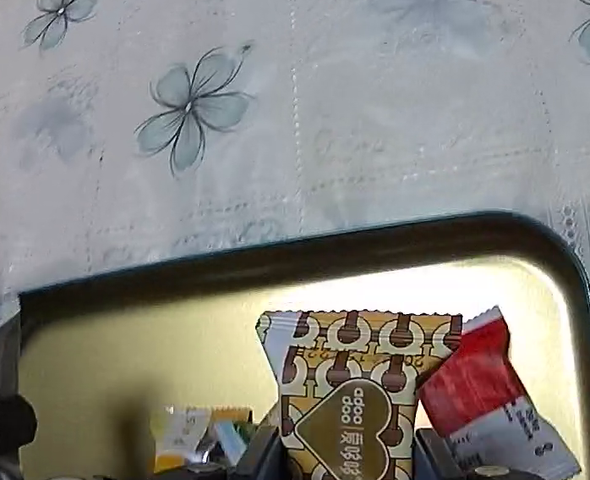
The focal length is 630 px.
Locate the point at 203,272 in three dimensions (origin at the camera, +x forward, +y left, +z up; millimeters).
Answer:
(290, 43, -14)

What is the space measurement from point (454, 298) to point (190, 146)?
167mm

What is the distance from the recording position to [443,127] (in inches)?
11.56

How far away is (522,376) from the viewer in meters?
0.238

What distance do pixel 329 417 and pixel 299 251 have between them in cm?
13.9

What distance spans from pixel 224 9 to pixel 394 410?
30.7 centimetres

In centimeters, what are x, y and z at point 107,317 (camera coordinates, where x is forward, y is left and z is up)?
(31.5, 9.7, -3.8)

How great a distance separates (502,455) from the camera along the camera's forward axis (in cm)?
22.3

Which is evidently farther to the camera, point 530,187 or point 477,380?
point 530,187

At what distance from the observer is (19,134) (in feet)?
1.319

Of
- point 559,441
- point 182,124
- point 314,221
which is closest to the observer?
point 559,441

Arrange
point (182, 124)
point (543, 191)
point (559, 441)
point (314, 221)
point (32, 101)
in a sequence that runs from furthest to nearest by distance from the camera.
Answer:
point (32, 101) > point (182, 124) > point (314, 221) > point (543, 191) > point (559, 441)

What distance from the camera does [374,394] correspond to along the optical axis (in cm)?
13.4

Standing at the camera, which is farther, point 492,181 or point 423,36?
point 423,36

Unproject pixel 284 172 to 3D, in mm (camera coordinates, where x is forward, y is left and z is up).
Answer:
(315, 5, 34)

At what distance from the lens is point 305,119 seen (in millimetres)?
321

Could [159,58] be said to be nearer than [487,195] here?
No

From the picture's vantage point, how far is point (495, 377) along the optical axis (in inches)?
9.09

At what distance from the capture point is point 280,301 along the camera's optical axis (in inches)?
11.30

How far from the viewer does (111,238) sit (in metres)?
0.339

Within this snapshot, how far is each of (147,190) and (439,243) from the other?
166 millimetres

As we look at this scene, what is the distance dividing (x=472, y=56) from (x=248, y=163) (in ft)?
0.414

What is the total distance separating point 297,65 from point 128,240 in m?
0.131
